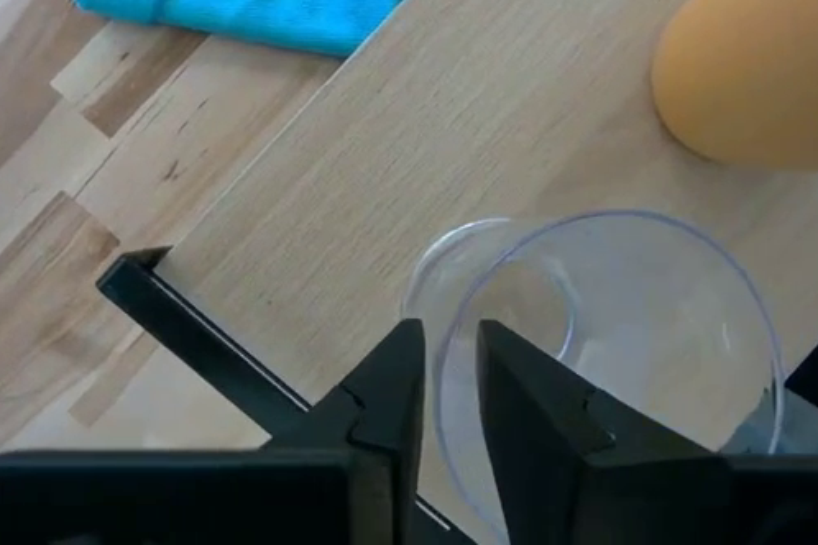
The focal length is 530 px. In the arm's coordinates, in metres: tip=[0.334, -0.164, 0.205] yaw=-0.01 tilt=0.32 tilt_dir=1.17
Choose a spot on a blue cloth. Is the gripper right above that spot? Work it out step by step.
Blue cloth: pixel (309, 2)
Spot straight below the gripper: (413, 298)
Error right in the picture ~ -0.042 m
Error up in the picture ~ 0.148 m
Picture right, in the arm's axes = (cos(yaw), sin(yaw)) = (cos(-0.01), sin(-0.01)) = (1.000, -0.010)
Picture up, in the arm's axes = (-sin(yaw), cos(yaw)) = (0.010, 1.000)
Move = error right * picture right + error up * picture up = -0.042 * (1.000, -0.010) + 0.148 * (0.010, 1.000) = (-0.041, 0.148) m
New position = tip + move = (0.334, -0.164) + (-0.041, 0.148) = (0.293, -0.016) m
Distance to move = sqrt((-0.041)**2 + 0.148**2) = 0.154 m
Lined up (within 0.02 m)? 0.154 >= 0.02, so no
